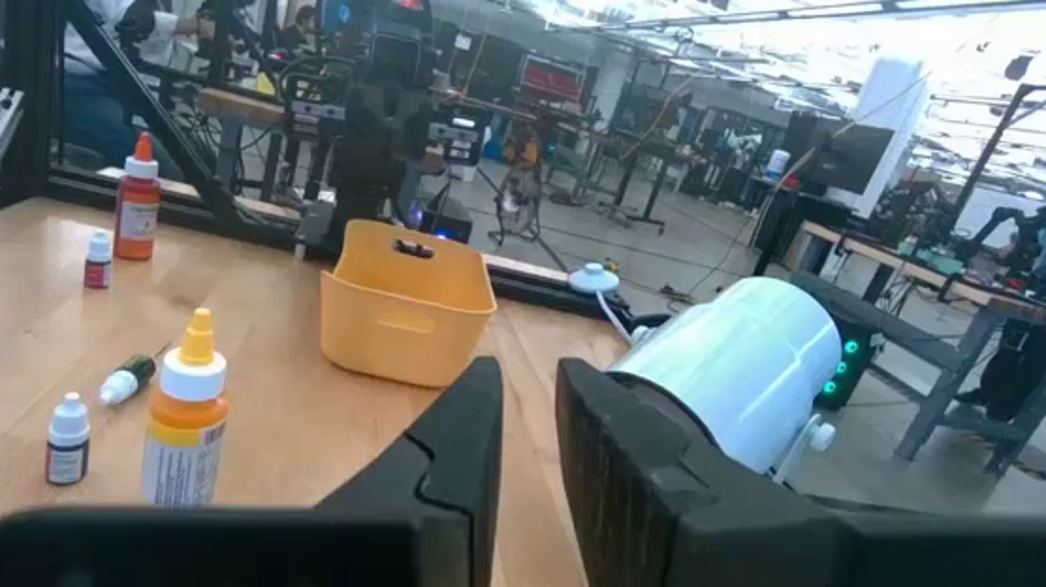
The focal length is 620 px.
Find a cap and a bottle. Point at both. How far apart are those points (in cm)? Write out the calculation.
Cap: pixel (68, 431), depth ≈ 29.2 cm
Bottle: pixel (181, 454), depth ≈ 27.0 cm
Difference in the image plane ≈ 6.5 cm
Depth difference = 29.2 − 27.0 = 2.2 cm
Straight-line distance = √(difference in the image plane² + depth difference²) = √(6.5² + 2.2²) = 6.9 cm
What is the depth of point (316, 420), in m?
0.41
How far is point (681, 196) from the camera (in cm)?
435.7
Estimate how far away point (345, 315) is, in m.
0.46
